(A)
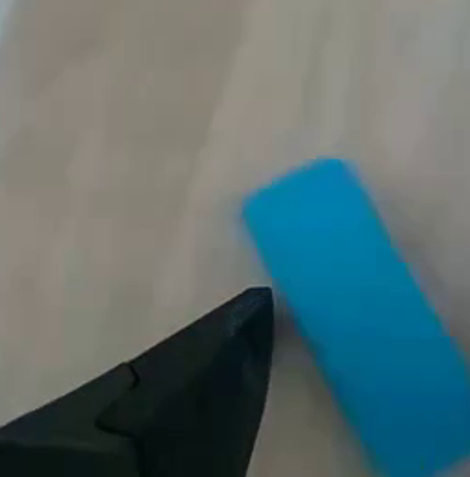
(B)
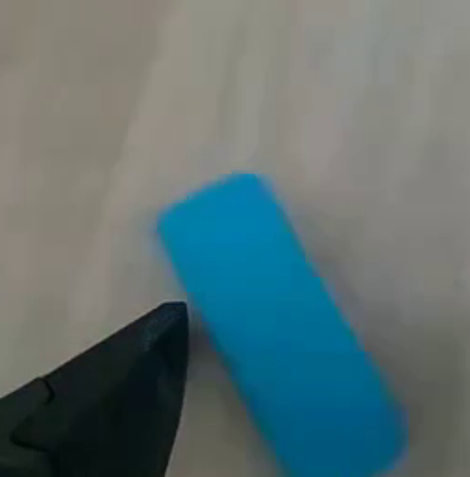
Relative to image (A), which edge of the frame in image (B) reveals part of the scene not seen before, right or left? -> Right.
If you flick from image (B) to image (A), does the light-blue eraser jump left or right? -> Right.
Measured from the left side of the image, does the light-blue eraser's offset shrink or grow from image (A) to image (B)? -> Shrink.
